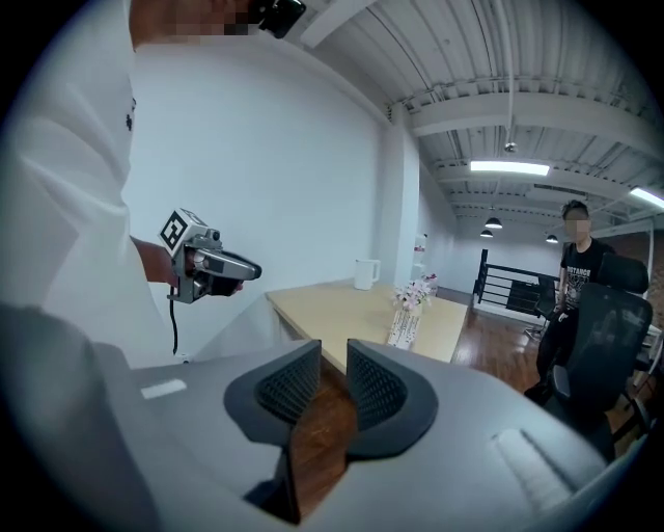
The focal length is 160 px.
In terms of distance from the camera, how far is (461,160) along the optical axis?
2107 mm

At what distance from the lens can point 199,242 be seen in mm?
232

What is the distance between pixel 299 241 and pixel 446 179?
136.65 inches

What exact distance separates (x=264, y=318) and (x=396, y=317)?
89.9cm

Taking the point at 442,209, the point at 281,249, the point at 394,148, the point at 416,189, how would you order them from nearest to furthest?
1. the point at 281,249
2. the point at 394,148
3. the point at 416,189
4. the point at 442,209

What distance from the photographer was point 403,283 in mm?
1837

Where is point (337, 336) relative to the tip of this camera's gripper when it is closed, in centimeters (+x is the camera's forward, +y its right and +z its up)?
(48.6, 2.7, -23.6)

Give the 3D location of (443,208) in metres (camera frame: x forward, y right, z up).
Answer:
(3.452, 2.867, 1.436)

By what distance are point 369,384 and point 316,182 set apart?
1260 millimetres

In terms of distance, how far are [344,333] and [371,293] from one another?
1.878 ft

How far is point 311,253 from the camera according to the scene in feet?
3.96

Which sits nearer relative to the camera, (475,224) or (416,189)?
(416,189)

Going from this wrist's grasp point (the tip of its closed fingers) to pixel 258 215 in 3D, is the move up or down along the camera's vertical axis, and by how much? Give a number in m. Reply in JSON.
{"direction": "up", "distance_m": 0.354}

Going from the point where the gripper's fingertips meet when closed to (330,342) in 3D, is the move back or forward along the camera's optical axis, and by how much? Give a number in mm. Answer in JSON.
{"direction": "forward", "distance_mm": 444}

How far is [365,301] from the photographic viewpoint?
966 mm

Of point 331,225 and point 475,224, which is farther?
point 475,224

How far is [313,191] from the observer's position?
3.667 ft

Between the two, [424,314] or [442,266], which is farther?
[442,266]

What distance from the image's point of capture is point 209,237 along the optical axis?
25.8cm

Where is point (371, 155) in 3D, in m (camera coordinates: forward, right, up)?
(1.457, 0.418, 1.158)

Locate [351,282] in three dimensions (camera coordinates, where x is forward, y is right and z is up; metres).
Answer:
(1.419, 0.168, -0.168)

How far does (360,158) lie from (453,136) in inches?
71.21

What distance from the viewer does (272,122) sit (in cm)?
80.1

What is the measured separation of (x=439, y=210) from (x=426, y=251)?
1178 mm

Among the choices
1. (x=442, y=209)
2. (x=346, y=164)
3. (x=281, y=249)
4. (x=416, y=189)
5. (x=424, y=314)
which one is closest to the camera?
(x=424, y=314)

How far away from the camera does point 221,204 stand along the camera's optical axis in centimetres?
75.2

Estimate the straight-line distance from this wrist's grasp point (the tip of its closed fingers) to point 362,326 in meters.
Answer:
0.62
